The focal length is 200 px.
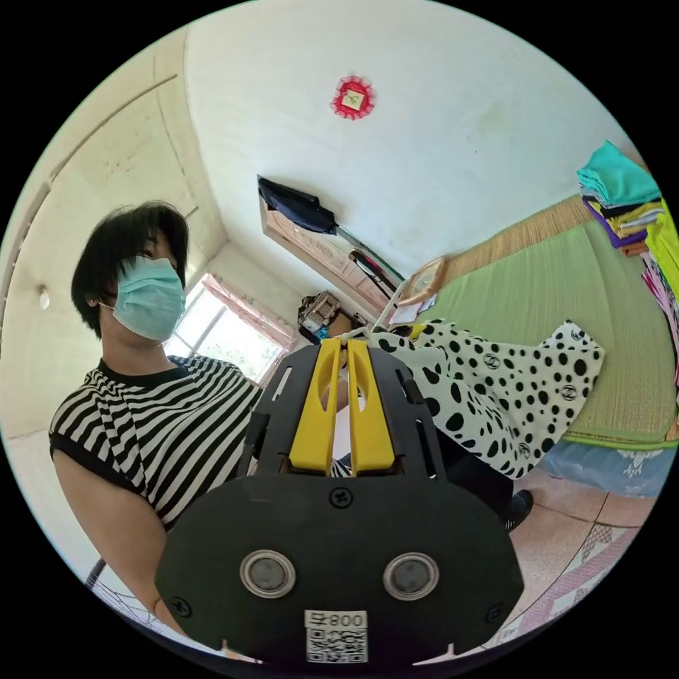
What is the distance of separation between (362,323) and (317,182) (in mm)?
2026

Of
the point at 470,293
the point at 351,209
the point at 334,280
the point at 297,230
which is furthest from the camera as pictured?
the point at 334,280

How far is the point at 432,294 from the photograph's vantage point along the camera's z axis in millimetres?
1101

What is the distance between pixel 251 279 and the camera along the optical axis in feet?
10.543

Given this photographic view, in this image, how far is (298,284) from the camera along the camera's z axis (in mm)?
3148

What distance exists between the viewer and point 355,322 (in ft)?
9.658

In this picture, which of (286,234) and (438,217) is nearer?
(438,217)

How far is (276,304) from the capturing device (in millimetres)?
3327

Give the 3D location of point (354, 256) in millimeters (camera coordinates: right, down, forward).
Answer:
(111, -780, 1629)

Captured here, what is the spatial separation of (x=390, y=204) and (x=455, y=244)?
494 millimetres

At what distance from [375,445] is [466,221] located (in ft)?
4.240

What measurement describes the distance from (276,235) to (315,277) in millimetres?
779

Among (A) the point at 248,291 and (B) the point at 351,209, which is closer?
(B) the point at 351,209

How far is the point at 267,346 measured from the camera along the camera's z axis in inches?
135.80

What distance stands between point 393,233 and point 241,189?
1.776 meters

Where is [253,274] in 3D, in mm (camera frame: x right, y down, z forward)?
(-1603, -1272, 3226)

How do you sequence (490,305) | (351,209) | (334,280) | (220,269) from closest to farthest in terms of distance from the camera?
1. (490,305)
2. (351,209)
3. (334,280)
4. (220,269)

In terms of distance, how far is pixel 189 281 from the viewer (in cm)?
276.2

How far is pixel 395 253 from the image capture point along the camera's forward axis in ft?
4.730

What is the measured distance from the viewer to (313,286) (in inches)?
115.04

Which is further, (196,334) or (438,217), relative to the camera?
(196,334)

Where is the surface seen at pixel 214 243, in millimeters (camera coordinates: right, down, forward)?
(-2201, -1750, 2719)

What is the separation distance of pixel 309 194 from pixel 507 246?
1.452m
